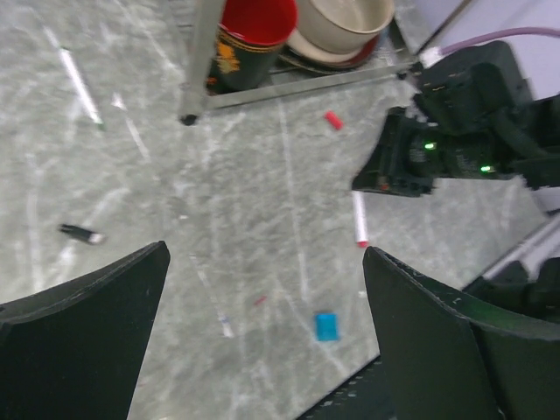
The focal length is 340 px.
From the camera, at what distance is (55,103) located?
1.258ft

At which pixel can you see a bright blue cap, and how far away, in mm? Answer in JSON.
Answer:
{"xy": [325, 326], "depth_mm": 402}

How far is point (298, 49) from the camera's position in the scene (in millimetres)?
470

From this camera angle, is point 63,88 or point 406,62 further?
point 406,62

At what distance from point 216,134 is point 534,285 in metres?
0.442

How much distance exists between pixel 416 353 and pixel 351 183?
40.6 centimetres

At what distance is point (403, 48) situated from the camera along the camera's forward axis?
0.569 metres

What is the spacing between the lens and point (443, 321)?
0.077m

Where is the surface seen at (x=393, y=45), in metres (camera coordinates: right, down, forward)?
(0.196, -0.286, 0.582)

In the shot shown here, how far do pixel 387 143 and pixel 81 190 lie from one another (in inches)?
13.65

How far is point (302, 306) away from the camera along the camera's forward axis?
41.1 cm

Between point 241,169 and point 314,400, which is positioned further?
point 241,169

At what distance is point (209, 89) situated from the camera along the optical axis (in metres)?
0.420

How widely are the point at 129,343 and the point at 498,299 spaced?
511mm

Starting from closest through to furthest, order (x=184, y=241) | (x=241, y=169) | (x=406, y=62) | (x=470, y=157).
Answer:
(x=470, y=157)
(x=184, y=241)
(x=241, y=169)
(x=406, y=62)

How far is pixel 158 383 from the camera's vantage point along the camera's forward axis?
1.106 feet

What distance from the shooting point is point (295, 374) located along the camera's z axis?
15.15 inches

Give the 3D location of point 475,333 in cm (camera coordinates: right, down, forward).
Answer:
(3.8, 2.3, 6.5)
